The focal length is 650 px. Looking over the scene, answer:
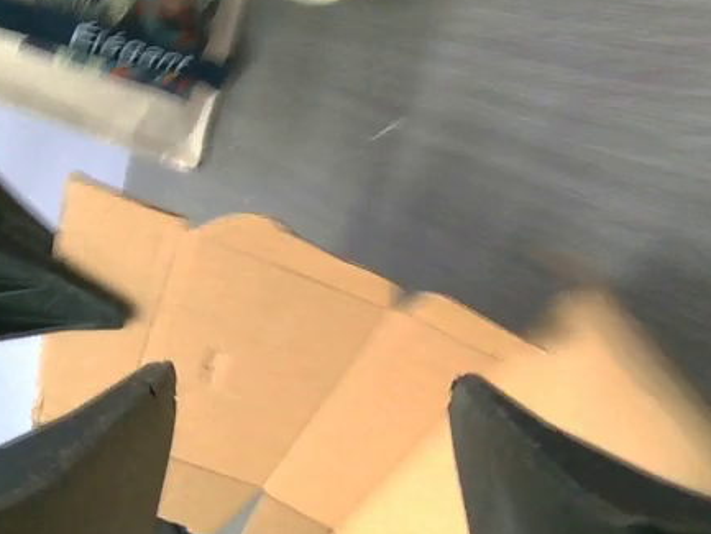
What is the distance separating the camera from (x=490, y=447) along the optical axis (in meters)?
0.111

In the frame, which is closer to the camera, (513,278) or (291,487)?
(513,278)

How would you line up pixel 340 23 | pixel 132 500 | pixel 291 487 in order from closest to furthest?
pixel 132 500 < pixel 291 487 < pixel 340 23

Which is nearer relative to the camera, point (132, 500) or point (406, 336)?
point (132, 500)

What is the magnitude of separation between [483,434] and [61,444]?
0.071m

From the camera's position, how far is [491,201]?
30.9 cm

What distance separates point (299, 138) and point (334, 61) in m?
0.057

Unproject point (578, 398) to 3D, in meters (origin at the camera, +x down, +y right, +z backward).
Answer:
(0.052, 0.088, -0.257)

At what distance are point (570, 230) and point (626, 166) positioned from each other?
33mm

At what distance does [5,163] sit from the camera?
2.316ft

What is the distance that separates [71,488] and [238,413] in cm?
22.0

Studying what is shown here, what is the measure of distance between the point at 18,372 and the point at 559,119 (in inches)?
31.54

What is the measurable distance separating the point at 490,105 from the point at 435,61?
0.161ft

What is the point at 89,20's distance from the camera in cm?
43.8

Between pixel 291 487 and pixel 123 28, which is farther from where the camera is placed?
pixel 123 28

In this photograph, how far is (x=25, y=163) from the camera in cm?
71.7

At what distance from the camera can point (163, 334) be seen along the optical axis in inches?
10.69

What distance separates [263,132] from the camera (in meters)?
0.482

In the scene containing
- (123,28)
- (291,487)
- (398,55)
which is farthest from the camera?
(123,28)

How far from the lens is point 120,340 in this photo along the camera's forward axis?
27.3cm

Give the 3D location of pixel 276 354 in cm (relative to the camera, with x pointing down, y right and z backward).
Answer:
(3.8, -3.4, -27.6)

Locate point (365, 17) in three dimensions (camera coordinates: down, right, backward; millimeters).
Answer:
(-149, 5, -393)

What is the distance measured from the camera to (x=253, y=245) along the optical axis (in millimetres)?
242
